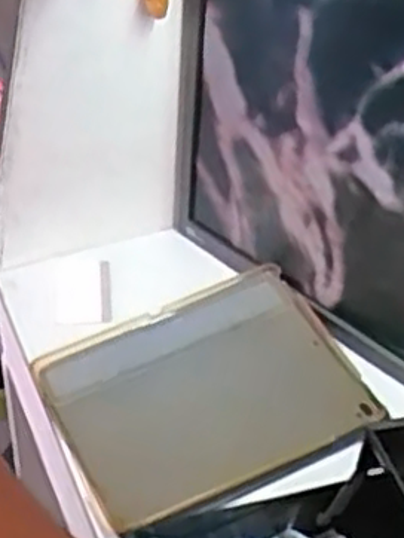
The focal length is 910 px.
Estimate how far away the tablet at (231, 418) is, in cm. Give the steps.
Opposite edges: (71, 456), (337, 343)
Actual size: about 23.8 cm
Size in the image = sqrt((337 - 71)^2 + (456 - 343)^2) = 289 px
Depth = focal length * actual size / size in the image = 910 * 23.8 / 289 = 74.9 cm
